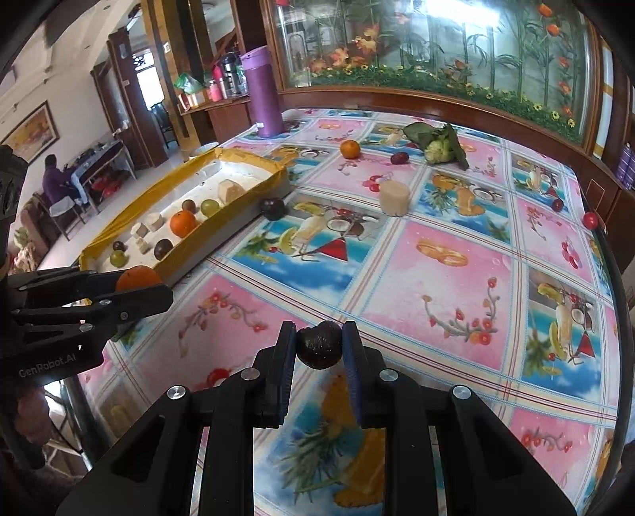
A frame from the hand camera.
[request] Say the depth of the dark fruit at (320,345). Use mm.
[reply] 115
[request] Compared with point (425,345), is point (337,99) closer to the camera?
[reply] No
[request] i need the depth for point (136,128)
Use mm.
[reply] 2422
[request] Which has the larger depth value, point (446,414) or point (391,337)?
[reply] point (391,337)
